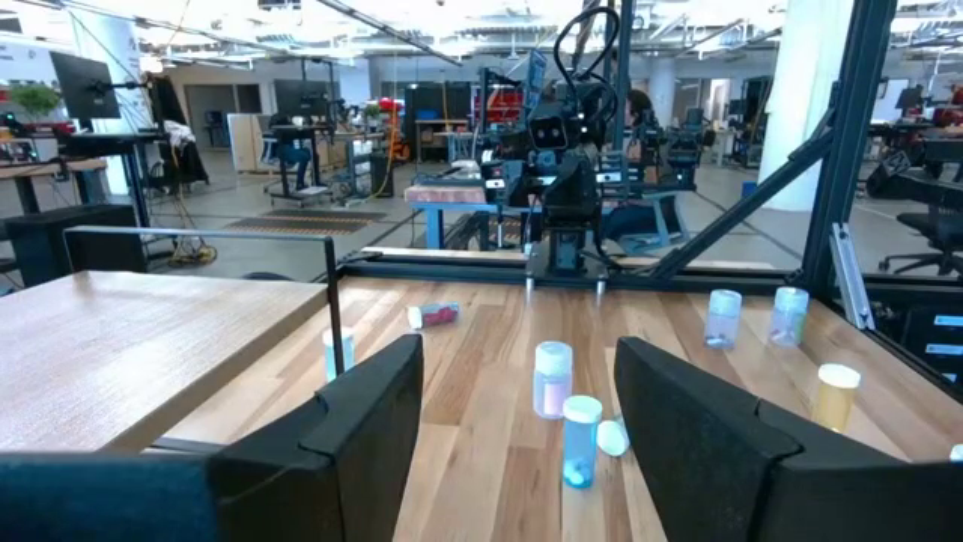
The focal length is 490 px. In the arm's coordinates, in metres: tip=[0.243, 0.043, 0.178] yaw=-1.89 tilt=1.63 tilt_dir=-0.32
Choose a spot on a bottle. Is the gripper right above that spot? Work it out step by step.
Bottle: at (552, 353)
Where the gripper would land: below the image
Offset right in the image ≈ 0.047 m
Offset up in the image ≈ 0.282 m
Image right, in the arm's axes = (cos(yaw), sin(yaw)) = (cos(-1.89), sin(-1.89)) = (-0.314, -0.949)
Image up, in the arm's axes = (-sin(yaw), cos(yaw)) = (0.949, -0.314)
Move = offset right × image right + offset up × image up = 0.047 × (-0.314, -0.949) + 0.282 × (0.949, -0.314) = (0.253, -0.133) m
Target = tip + move = (0.243, 0.043) + (0.253, -0.133) = (0.496, -0.090) m
Distance to move = √(0.253² + (-0.133)²) = 0.286 m
Lined up (within 0.02 m)? 0.286 ≥ 0.02, so no
